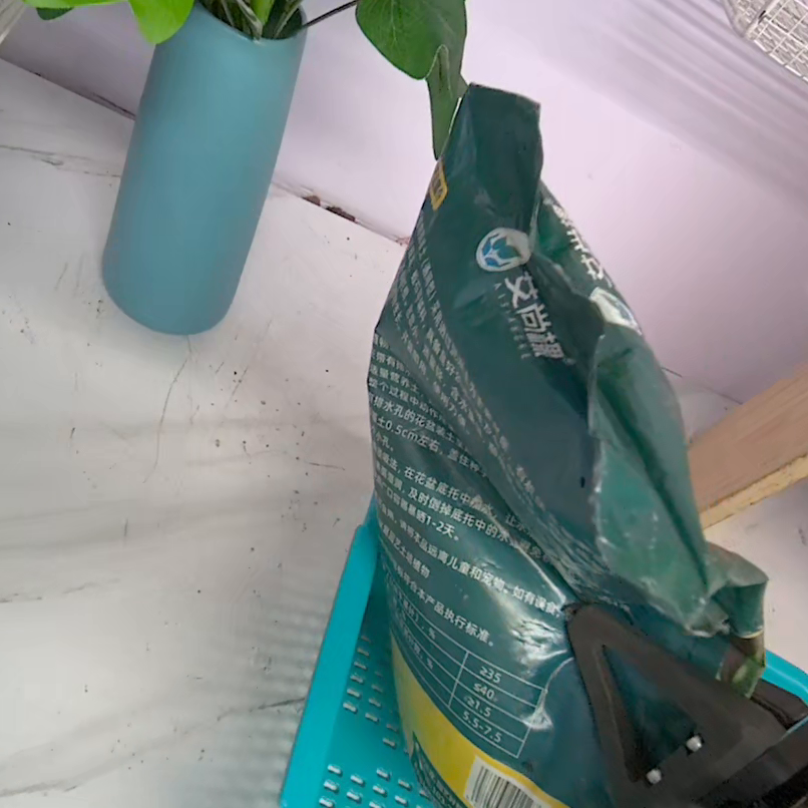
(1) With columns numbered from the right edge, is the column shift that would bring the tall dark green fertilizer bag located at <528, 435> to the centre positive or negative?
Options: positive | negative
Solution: positive
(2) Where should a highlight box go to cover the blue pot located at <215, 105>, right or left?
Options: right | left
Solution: left
